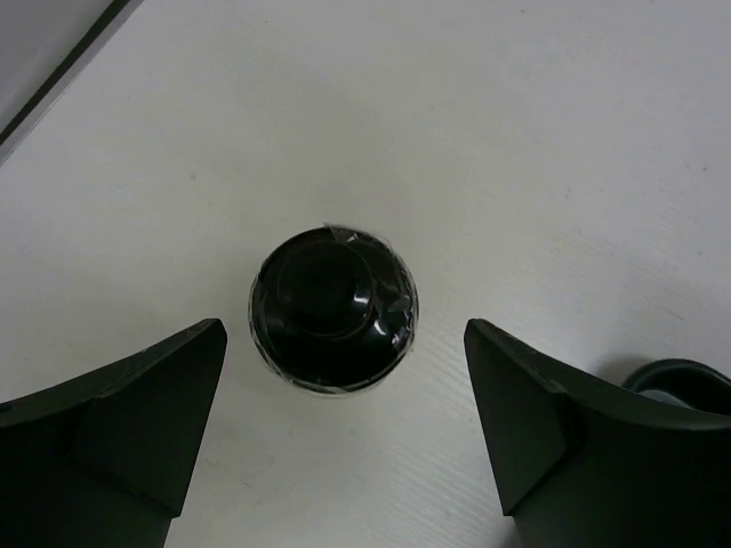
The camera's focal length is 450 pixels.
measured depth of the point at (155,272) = 10 inches
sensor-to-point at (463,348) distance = 10 inches
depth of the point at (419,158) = 11 inches
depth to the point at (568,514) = 3 inches
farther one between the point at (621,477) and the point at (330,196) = the point at (330,196)
